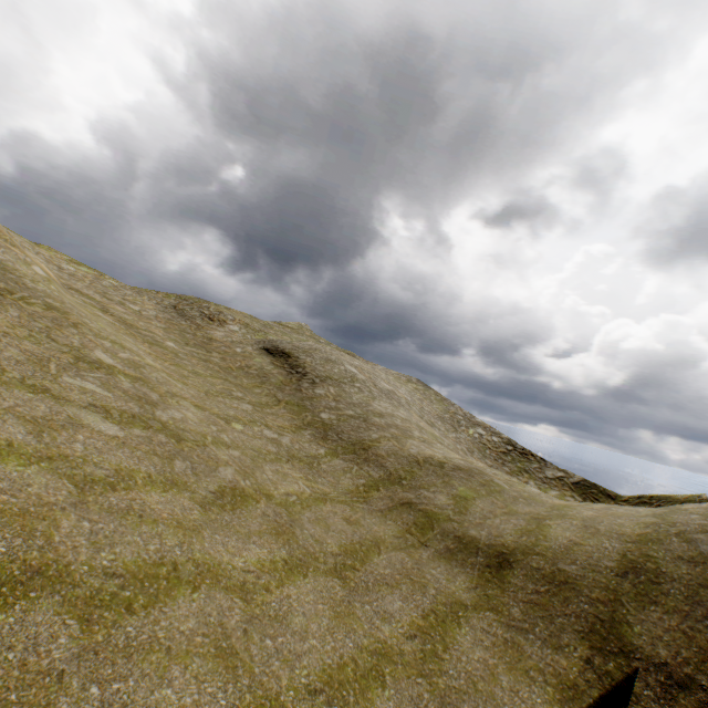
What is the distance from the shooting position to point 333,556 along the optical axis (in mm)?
10703

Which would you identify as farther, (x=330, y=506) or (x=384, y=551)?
(x=330, y=506)

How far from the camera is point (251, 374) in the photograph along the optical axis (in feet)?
86.2

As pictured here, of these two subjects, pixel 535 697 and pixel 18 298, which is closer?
pixel 535 697

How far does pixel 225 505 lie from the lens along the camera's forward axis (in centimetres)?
1085

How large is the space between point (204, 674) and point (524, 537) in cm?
1108

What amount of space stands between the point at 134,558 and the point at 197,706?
302 centimetres

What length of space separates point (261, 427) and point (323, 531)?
303 inches

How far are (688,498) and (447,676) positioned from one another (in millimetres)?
33412

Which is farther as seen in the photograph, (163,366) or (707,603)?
(163,366)

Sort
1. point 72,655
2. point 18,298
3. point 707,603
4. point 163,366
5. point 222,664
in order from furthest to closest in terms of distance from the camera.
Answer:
point 163,366 → point 18,298 → point 707,603 → point 222,664 → point 72,655

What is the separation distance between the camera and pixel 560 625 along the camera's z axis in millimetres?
9344

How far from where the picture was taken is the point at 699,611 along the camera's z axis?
9281mm

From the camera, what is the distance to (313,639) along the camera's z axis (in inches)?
300

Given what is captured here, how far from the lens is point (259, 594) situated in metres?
8.25

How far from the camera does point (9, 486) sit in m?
6.98

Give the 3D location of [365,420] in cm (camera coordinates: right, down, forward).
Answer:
(74, 427, 2259)

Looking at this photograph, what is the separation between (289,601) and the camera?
8352 mm

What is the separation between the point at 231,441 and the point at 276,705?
31.9 feet

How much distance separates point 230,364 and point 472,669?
76.7ft

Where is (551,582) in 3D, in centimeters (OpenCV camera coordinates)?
(597, 691, 1070)

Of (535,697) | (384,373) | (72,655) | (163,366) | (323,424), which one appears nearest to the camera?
(72,655)

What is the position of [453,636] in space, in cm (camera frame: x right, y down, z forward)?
(250, 713, 893)
